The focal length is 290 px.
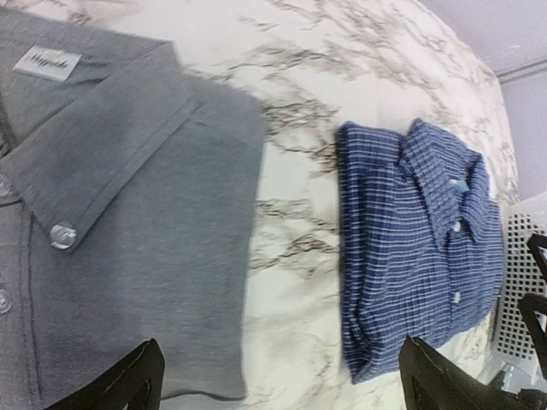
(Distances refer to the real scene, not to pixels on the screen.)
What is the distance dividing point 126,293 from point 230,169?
9.0cm

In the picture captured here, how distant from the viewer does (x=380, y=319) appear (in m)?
0.201

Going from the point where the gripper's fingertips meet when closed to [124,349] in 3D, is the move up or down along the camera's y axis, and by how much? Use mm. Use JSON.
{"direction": "down", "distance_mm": 23}

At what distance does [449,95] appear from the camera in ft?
1.161

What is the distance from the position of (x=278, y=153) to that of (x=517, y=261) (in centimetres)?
45.9

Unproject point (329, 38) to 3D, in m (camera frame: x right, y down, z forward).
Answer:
(0.048, -0.164, 0.239)

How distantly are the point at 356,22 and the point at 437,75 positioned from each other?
0.532 ft

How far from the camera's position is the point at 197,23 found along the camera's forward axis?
17.6 cm

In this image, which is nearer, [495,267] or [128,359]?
[128,359]

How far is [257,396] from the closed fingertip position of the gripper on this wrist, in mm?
118

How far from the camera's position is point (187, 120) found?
6.09 inches

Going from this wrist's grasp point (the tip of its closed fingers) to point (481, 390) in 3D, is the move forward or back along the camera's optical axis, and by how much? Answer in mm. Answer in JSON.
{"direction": "back", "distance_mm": 41}

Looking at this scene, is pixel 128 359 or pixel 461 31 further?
pixel 461 31

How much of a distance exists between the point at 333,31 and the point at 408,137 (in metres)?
0.128

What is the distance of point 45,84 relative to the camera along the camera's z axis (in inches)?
4.75

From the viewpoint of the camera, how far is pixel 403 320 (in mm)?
210

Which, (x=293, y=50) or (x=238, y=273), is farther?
(x=293, y=50)

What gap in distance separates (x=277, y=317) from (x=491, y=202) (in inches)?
13.35

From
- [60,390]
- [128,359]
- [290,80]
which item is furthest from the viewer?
[290,80]

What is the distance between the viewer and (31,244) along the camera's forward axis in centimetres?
11.3

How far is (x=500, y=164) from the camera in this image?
44.8cm

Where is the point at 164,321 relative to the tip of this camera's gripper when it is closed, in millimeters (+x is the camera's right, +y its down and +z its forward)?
(-64, 8, 50)

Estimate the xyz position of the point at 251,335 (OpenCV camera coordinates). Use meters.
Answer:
(-0.018, 0.083, 0.181)

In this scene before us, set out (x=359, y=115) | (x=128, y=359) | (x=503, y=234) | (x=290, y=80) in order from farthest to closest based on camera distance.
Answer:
(x=503, y=234) > (x=359, y=115) > (x=290, y=80) > (x=128, y=359)

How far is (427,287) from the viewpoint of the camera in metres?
0.231

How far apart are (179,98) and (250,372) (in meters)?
0.183

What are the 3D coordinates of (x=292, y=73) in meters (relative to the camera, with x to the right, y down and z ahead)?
(0.011, -0.111, 0.214)
